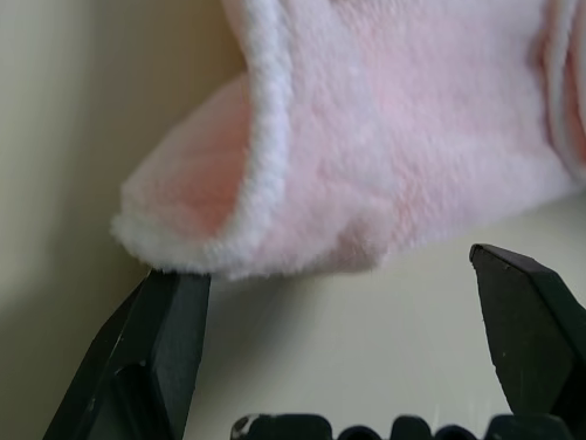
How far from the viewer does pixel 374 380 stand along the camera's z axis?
5.44 inches

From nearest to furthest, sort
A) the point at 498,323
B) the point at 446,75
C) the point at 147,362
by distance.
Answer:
the point at 147,362, the point at 498,323, the point at 446,75

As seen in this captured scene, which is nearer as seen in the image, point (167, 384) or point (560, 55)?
point (167, 384)

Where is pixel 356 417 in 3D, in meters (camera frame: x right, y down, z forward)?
(0.019, 0.058, 0.133)

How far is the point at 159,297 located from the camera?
0.295ft

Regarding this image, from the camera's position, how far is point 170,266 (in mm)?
98

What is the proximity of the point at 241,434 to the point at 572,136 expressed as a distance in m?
0.195

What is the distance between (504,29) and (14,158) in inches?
6.87

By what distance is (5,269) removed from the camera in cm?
10.1

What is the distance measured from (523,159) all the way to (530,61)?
0.045 meters

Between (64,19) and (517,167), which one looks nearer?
(64,19)

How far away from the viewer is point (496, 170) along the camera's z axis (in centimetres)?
16.7

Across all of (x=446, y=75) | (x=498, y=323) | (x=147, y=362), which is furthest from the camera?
(x=446, y=75)

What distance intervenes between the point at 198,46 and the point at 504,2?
124 millimetres

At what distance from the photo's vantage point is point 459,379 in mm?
155

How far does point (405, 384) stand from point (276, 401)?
4.6 centimetres

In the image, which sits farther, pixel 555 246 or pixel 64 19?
pixel 555 246

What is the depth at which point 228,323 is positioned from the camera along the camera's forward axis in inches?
4.87

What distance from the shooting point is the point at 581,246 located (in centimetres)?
20.6

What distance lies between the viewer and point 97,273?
11.1cm

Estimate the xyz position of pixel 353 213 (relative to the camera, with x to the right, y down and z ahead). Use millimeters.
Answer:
(15, -2, 115)

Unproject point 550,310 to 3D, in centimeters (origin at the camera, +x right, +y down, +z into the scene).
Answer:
(4.8, 1.7, 8.3)
